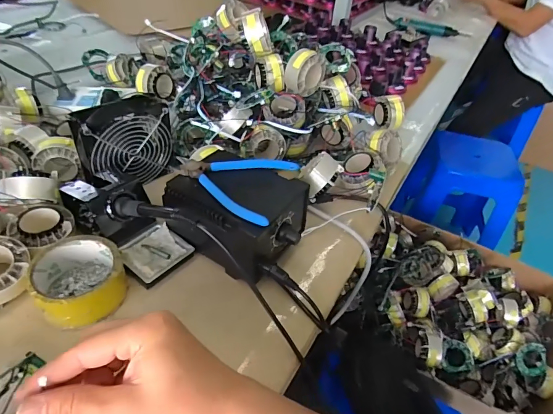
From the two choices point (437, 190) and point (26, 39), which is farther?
point (437, 190)

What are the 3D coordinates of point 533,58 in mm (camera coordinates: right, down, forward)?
(1099, -637, 1544)

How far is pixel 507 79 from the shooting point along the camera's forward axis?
1.627m

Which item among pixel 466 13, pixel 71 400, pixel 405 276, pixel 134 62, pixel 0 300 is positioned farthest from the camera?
pixel 466 13

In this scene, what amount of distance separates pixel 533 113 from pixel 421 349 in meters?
1.448

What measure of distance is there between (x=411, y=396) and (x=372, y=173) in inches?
13.30

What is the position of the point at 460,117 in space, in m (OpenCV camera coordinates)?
(0.960, -0.466, 1.888)

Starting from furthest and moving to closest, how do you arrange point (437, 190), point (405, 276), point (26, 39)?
point (437, 190)
point (26, 39)
point (405, 276)

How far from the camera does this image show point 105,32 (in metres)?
0.974

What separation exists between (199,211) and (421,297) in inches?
24.25

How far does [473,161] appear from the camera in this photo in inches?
52.13

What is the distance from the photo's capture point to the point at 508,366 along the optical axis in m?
0.780

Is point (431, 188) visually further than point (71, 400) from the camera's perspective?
Yes

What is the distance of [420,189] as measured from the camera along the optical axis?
4.438 ft

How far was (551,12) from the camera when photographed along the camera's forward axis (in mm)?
1374

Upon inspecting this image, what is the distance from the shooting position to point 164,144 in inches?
20.52

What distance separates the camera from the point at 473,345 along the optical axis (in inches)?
30.79

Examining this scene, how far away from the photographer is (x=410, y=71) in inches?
35.77

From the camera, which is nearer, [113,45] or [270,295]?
[270,295]

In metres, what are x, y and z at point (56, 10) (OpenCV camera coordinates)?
(-0.641, -0.575, 1.053)

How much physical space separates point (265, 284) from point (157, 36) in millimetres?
661

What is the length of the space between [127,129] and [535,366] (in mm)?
928

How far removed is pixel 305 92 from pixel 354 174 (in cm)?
16.0
